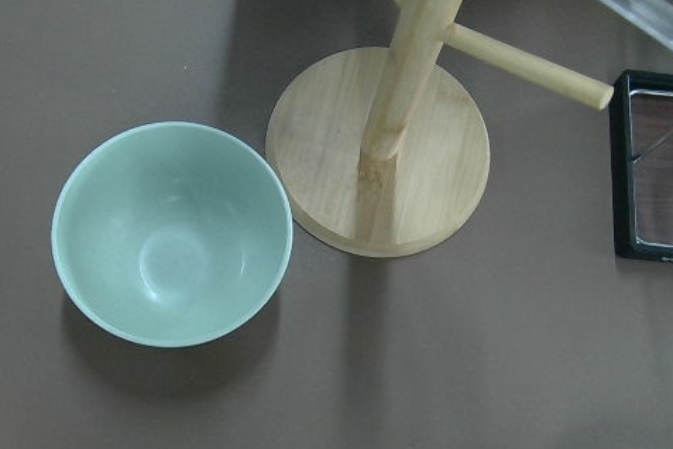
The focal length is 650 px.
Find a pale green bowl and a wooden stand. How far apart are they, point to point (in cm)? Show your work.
Pale green bowl: pixel (174, 213), depth ≈ 41.2 cm
Wooden stand: pixel (377, 140), depth ≈ 40.8 cm
Offset across the image ≈ 13.6 cm
Depth offset = 41.2 − 40.8 = 0.4 cm
Straight-line distance = √(offset across the image² + depth offset²) = √(13.6² + 0.4²) = 13.6 cm
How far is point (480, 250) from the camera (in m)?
0.428
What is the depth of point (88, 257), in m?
0.385
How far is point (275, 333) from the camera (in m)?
0.410
